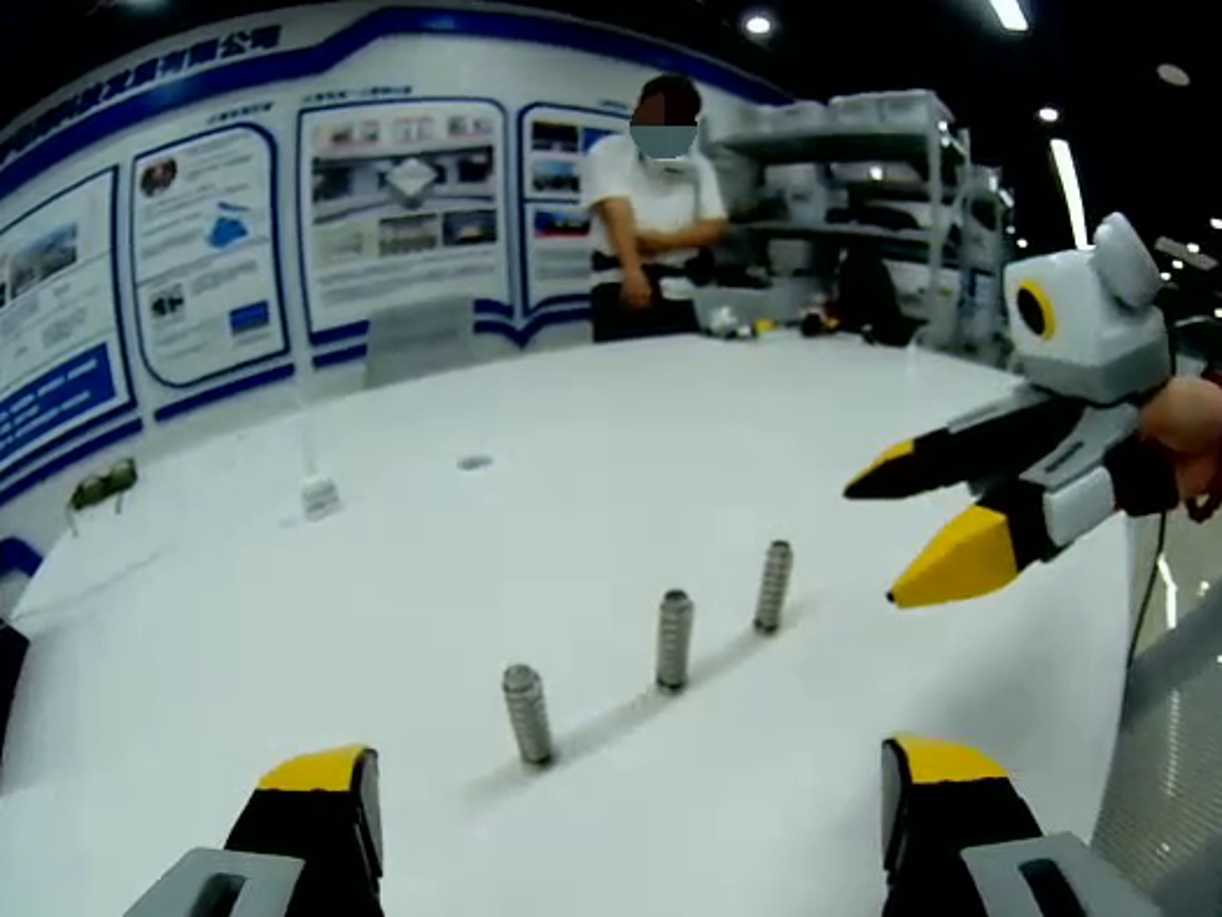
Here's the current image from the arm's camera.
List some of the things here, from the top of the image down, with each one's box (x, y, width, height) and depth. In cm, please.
- gray metal shelf: [718, 126, 250, 49], 190.9 cm
- gray mesh chair: [366, 296, 110, 91], 159.6 cm
- small white object: [301, 476, 42, 44], 40.5 cm
- silver metal spring: [753, 541, 40, 94], 26.5 cm
- silver metal spring: [655, 590, 40, 103], 21.9 cm
- silver metal spring: [504, 665, 49, 100], 17.7 cm

